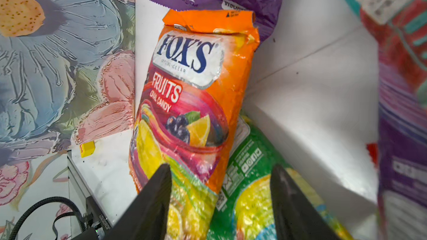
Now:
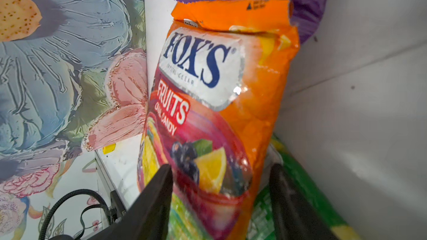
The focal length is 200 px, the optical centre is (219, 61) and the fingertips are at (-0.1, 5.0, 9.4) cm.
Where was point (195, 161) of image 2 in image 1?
[186, 127]
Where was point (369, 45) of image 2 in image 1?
[306, 44]
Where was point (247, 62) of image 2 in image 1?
[226, 52]
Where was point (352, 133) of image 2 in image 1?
[297, 106]
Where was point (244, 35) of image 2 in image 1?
[224, 35]
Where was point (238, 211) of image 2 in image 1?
[218, 157]
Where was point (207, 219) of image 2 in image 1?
[195, 167]
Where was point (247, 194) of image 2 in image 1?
[224, 144]
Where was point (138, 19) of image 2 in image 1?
[129, 23]
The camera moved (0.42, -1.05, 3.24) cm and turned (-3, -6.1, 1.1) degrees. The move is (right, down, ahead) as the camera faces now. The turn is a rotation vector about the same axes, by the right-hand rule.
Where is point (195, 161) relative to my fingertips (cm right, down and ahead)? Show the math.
Match in image 1: (186, 127)
Lens distortion: small
Without the rotation = (186, 127) rotated by (3, 6.1, -1.1) degrees = (209, 115)
Parallax in y = 115 - 161 = -46 px
Pixels from centre = 115 - 61 = 54 px
Depth = (focal length · move down - pixels from centre · move ahead) / parallax = (200 · (-1.05) - 54 · 3.24) / (-46) = (-210 - 174.96) / (-46) = -384.96 / (-46) = 8.4 cm
Right of the camera ≈ -1.0 cm
Down from the camera ≈ 3.9 cm
From the fingertips = (right, down, depth) - fingertips = (-1.0, 3.9, 8.4) - (-0.1, 5.0, 9.4) = (-0.9, -1.1, -1.0) cm
If I closed now, would that point be between the fingertips? maybe
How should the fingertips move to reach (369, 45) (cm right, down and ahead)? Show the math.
Match in image 1: (306, 44)
Lens distortion: small
Without the rotation = (306, 44) rotated by (3, 6.1, -1.1) degrees = (333, 30)
Parallax in x = 333 - 369 = -36 px
Pixels from centre = 333 - 219 = 114 px
Depth = (focal length · move right - pixels from centre · move ahead) / parallax = (200 · 0.42 - 114 · 3.24) / (-36) = (84 - 369.36) / (-36) = -285.36 / (-36) = 7.9 cm
Right of the camera = (x - centre x) · depth / focal length = (369 - 219) · 7.9 / 200 = 5.9 cm
Down from the camera = (y - centre y) · depth / focal length = (45 - 61) · 7.9 / 200 = -0.6 cm
From the fingertips = (right, down, depth) - fingertips = (5.9, -0.6, 7.9) - (-0.1, 5.0, 9.4) = (6.0, -5.6, -1.5) cm
If I closed now, would that point be between the fingertips? no
